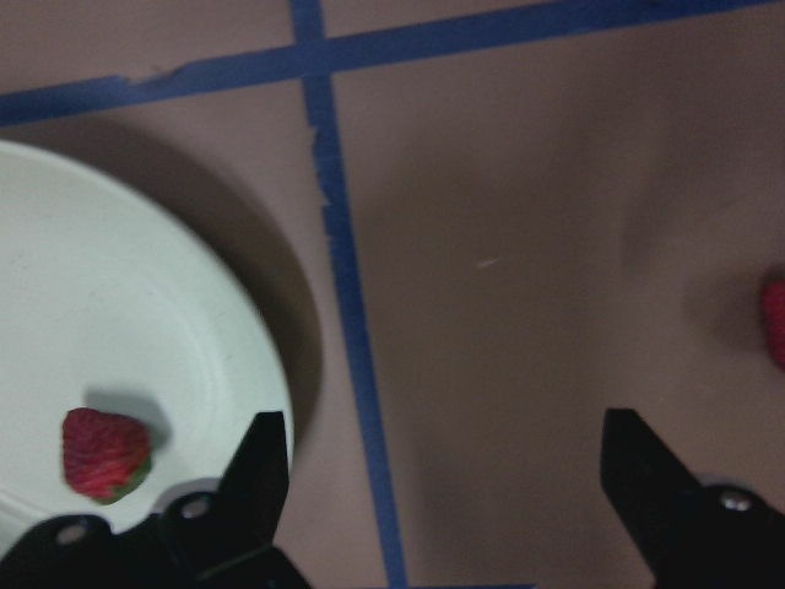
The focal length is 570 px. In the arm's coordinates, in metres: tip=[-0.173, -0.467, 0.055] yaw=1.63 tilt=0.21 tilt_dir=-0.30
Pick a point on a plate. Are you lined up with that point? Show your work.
Plate: at (126, 319)
Spot straight below the gripper: (448, 335)
Offset right in the image ~ -0.118 m
Offset up in the image ~ 0.008 m
Image right, in the arm's axes = (cos(yaw), sin(yaw)) = (cos(1.63), sin(1.63)) = (-0.059, 0.998)
Image up, in the arm's axes = (-sin(yaw), cos(yaw)) = (-0.998, -0.059)
Move = offset right * image right + offset up * image up = -0.118 * (-0.059, 0.998) + 0.008 * (-0.998, -0.059) = (-0.001, -0.118) m
Target = tip + move = (-0.173, -0.467) + (-0.001, -0.118) = (-0.174, -0.585) m
Length of the move = sqrt((-0.001)**2 + (-0.118)**2) = 0.118 m
Lined up (within 0.02 m)? 0.118 >= 0.02, so no
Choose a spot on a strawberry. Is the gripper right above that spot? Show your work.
Strawberry: at (107, 463)
Spot straight below the gripper: (448, 335)
Offset right in the image ~ -0.127 m
Offset up in the image ~ -0.043 m
Image right, in the arm's axes = (cos(yaw), sin(yaw)) = (cos(1.63), sin(1.63)) = (-0.059, 0.998)
Image up, in the arm's axes = (-sin(yaw), cos(yaw)) = (-0.998, -0.059)
Move = offset right * image right + offset up * image up = -0.127 * (-0.059, 0.998) + (-0.043) * (-0.998, -0.059) = (0.050, -0.124) m
Target = tip + move = (-0.173, -0.467) + (0.050, -0.124) = (-0.123, -0.591) m
Length of the move = sqrt(0.050**2 + (-0.124)**2) = 0.134 m
Lined up (within 0.02 m)? 0.134 >= 0.02, so no
